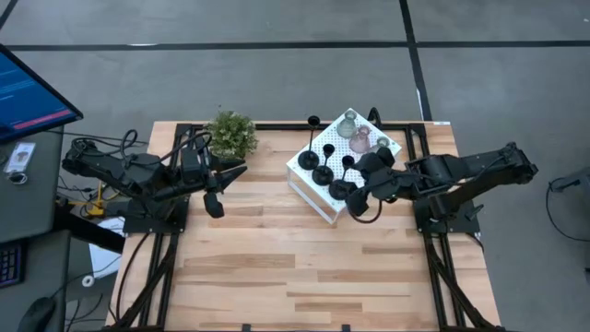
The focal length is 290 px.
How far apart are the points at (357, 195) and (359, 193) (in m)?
0.009
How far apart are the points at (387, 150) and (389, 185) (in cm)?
18.1
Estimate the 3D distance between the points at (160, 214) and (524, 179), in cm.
97.0
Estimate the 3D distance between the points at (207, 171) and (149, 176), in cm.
12.3
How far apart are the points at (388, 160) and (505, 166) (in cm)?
24.4
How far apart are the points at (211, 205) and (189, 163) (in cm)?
9.1
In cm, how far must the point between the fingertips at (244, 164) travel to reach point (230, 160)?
3.1
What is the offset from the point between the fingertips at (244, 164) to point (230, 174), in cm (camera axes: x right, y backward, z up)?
-2.6, 2.0, -2.2
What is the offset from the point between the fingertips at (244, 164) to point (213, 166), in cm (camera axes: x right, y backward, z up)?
-6.8, 0.1, -0.4
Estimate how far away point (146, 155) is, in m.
0.548
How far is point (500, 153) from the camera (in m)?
0.629
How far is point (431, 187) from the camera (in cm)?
60.8
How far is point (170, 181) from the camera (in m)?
0.603
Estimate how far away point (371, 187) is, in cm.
70.6
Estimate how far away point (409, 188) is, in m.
0.604
